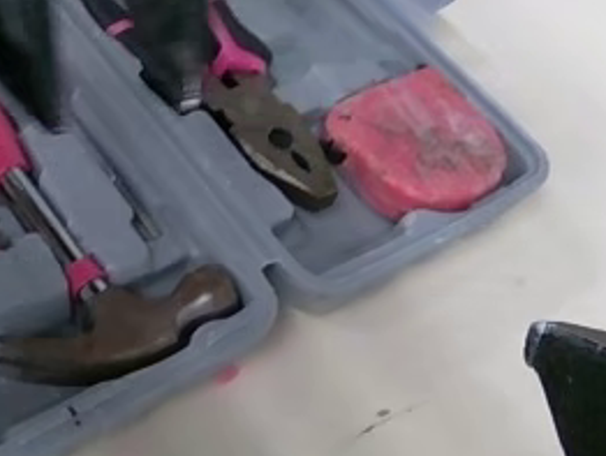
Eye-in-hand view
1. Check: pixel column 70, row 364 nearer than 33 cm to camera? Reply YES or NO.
YES
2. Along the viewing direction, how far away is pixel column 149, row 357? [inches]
approximately 10.0 in
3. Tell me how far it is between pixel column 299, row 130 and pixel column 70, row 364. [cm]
approximately 12.5 cm
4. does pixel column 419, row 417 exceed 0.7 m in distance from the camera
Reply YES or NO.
NO
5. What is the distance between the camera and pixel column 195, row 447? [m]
approximately 0.255 m
